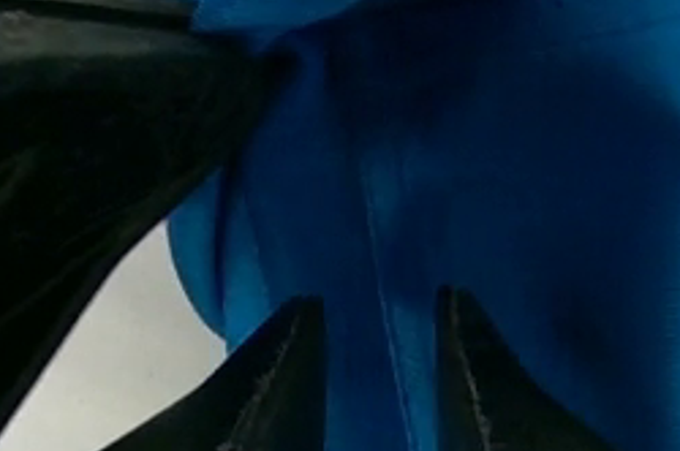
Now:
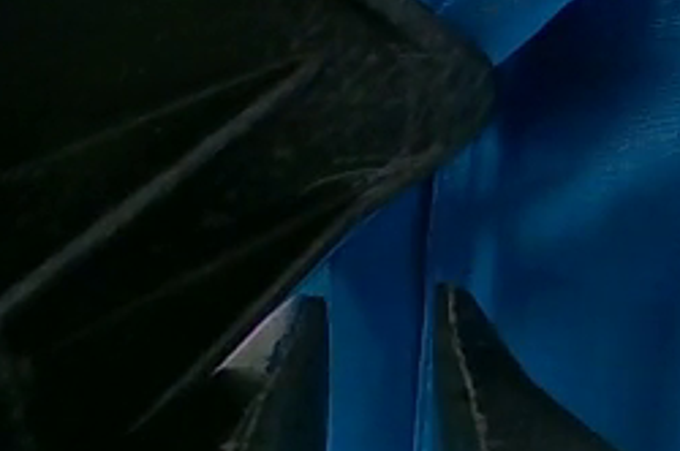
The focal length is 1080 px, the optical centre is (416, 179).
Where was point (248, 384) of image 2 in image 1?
on the gripper
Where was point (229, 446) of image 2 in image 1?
on the gripper
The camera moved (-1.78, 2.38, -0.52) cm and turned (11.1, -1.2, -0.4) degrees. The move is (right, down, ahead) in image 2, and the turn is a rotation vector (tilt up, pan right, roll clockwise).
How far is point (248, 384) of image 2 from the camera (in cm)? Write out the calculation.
In image 1: it moves with the camera, so can't triangulate
Depth ≈ 10.8 cm
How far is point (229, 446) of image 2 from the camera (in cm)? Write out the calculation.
In image 1: it moves with the camera, so can't triangulate
Depth ≈ 9.3 cm
